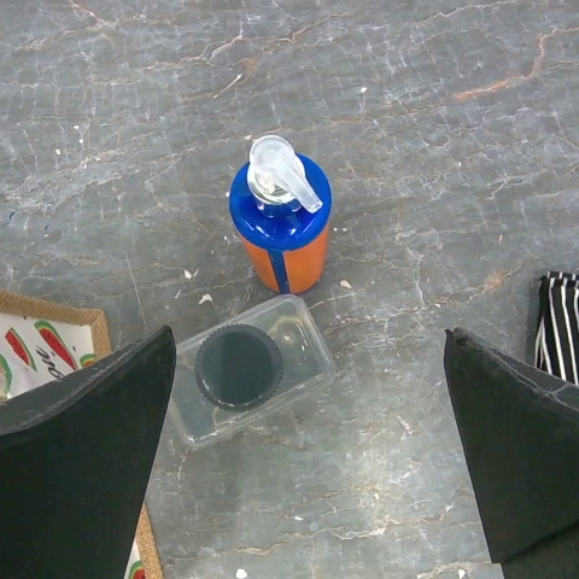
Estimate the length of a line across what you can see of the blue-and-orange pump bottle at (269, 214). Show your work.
Real size ≈ 5.2 cm
Opposite edges: (230, 214), (329, 214)
Size in pixels = 329 - 230 = 99 px
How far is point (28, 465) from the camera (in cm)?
7.3
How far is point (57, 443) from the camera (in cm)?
8.1
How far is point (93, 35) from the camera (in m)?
0.421
